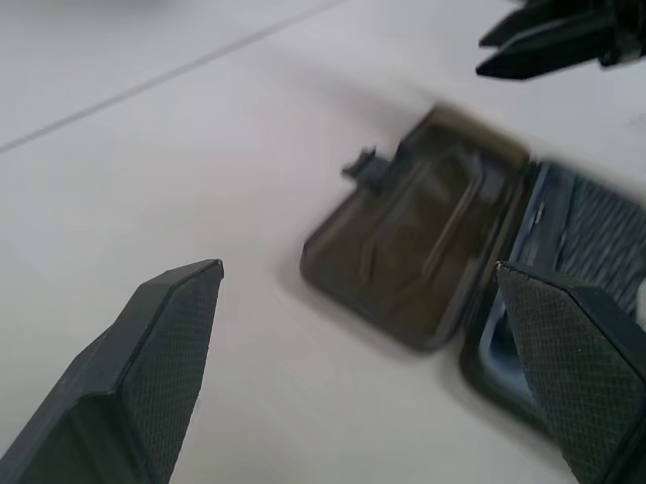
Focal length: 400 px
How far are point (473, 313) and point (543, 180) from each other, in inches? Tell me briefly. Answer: Roughly 5.6 inches.
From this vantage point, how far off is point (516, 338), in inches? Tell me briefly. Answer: Around 3.7 inches.
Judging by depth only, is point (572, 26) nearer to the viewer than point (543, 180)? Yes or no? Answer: Yes
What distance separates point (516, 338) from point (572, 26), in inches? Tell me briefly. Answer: That's roughly 9.2 inches.
